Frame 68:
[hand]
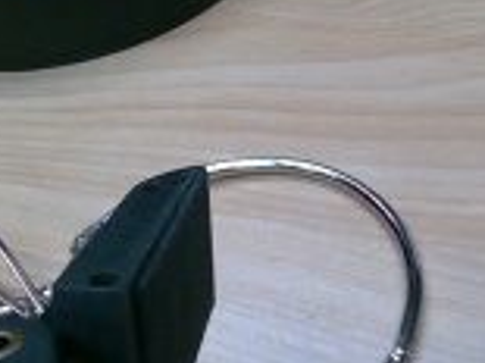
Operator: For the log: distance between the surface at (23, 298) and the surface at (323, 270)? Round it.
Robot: ~7 centimetres.
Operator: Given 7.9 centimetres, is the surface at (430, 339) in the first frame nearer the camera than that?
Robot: No.
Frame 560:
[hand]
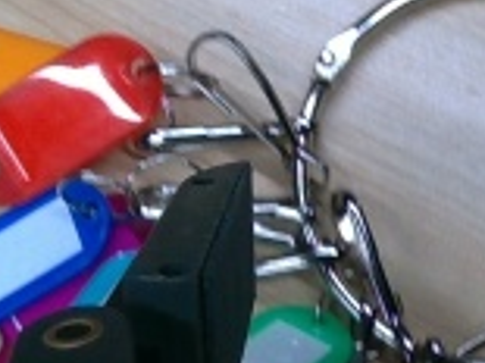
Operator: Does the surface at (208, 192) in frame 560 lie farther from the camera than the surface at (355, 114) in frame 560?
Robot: No.
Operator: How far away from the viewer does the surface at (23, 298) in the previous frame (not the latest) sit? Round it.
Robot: ~16 centimetres.
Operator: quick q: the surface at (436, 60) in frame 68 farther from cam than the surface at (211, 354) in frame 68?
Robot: Yes.
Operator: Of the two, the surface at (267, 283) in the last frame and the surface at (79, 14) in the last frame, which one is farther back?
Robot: The surface at (79, 14) in the last frame.
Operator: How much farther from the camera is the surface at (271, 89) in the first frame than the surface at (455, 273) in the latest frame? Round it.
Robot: 7 centimetres.
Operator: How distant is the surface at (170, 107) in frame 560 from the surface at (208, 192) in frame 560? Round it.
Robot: ~6 centimetres.
